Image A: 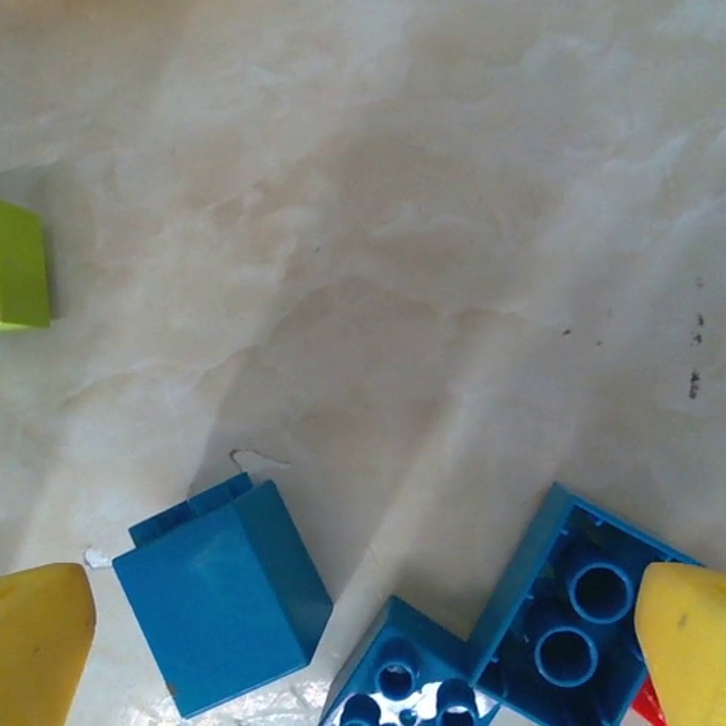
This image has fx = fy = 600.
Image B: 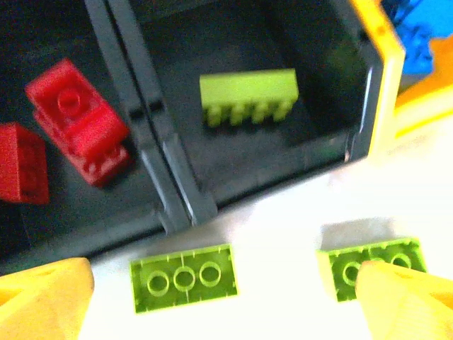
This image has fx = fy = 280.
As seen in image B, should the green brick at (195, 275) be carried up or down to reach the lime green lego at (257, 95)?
up

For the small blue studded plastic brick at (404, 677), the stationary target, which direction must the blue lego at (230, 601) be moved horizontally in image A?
right

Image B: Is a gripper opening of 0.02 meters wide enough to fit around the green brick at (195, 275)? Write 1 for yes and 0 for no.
0

